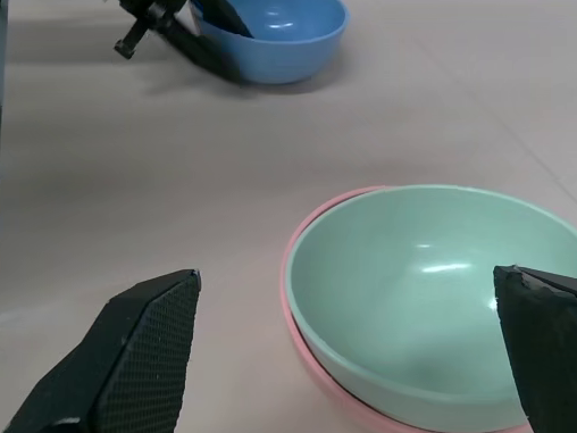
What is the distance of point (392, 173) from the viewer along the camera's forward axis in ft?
1.094

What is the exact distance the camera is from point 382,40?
1.534ft

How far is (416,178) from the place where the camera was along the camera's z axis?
1.091ft

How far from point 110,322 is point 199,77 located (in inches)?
13.41

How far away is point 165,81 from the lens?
14.77 inches

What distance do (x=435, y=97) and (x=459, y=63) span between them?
0.262 feet

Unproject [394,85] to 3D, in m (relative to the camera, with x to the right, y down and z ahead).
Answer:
(0.098, -0.120, 0.414)

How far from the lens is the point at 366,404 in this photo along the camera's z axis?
0.530 feet

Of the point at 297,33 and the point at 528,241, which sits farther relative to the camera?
the point at 297,33

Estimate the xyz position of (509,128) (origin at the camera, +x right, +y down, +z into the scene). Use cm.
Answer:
(19.6, -7.8, 39.1)

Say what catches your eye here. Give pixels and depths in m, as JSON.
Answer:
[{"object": "blue bowl", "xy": [279, 24], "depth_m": 0.448}]

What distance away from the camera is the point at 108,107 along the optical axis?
35.2 cm

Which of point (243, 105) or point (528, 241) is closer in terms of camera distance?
point (528, 241)

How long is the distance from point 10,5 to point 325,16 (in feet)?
0.974

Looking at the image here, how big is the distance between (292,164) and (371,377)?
204 millimetres

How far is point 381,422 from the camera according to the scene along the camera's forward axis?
0.529 feet

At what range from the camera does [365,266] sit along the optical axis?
237 mm

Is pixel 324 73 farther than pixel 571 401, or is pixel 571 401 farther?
pixel 324 73
